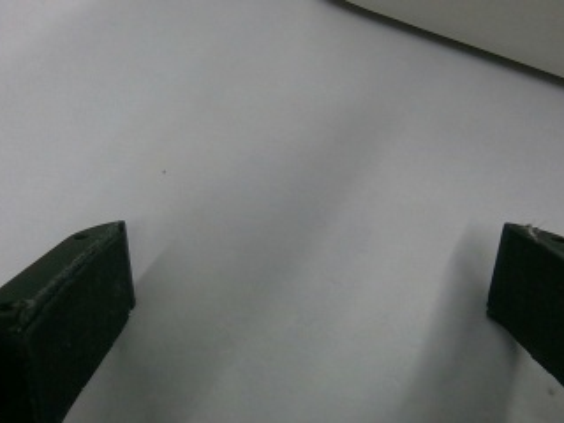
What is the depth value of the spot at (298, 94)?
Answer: roughly 133 millimetres
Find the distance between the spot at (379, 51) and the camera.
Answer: roughly 143 millimetres
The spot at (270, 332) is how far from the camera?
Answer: roughly 97 millimetres
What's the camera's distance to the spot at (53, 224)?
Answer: roughly 110 millimetres
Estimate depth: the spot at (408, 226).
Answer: roughly 111 millimetres
